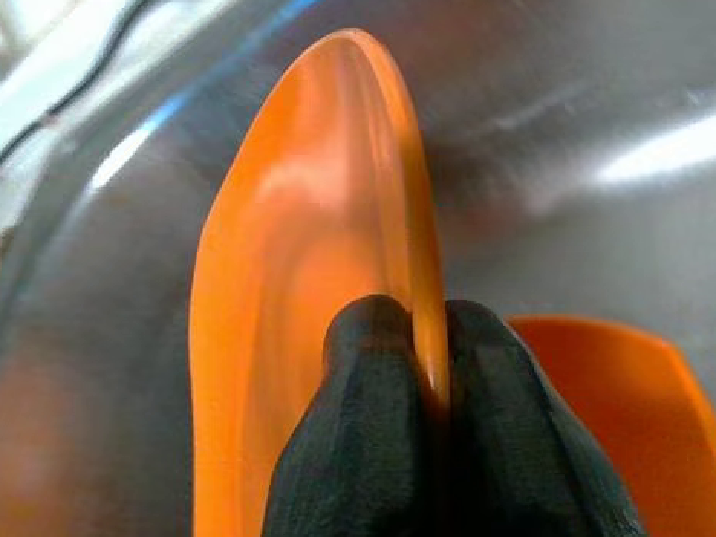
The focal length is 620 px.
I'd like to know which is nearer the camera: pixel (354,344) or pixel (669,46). Pixel (354,344) is the nearer one.
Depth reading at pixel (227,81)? 312 mm, roughly.
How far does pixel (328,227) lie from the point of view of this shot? Around 152 mm.
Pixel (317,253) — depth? It's 157 mm away.
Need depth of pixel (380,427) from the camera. That's 65 mm.
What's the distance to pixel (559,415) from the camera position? 66 mm.
